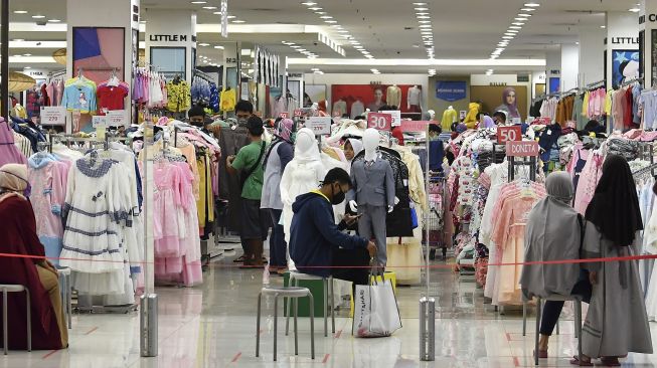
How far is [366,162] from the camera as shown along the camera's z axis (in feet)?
36.9

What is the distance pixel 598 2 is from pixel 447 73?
24236mm

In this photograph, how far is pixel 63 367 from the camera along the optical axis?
802 cm

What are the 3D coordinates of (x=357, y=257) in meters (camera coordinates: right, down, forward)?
(0.21, 0.53, 9.17)

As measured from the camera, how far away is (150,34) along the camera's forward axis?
24.1 meters

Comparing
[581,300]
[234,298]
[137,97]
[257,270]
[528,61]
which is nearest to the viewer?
[581,300]

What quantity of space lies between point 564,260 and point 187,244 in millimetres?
5271

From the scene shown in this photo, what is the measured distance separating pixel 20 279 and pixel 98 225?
1.81m

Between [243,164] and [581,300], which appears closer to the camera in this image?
[581,300]

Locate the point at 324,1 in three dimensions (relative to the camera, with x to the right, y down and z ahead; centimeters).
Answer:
(-7, -332, 2328)

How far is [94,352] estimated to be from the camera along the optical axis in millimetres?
8594

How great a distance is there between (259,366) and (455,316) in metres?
2.88

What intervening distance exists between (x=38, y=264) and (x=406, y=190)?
174 inches

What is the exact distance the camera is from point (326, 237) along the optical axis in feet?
28.9

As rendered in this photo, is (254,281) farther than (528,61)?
No

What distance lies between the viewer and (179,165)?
12.3m

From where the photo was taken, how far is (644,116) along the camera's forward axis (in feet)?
59.3

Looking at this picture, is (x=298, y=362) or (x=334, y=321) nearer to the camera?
(x=298, y=362)

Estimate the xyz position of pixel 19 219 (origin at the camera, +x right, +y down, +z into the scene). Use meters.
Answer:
(-2.02, 0.23, 8.38)

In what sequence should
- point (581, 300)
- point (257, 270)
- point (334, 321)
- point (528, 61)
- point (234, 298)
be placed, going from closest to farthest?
point (581, 300) → point (334, 321) → point (234, 298) → point (257, 270) → point (528, 61)

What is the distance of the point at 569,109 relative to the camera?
26062 mm

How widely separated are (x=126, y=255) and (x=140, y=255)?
11.2 inches

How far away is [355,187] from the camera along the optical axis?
36.9 feet
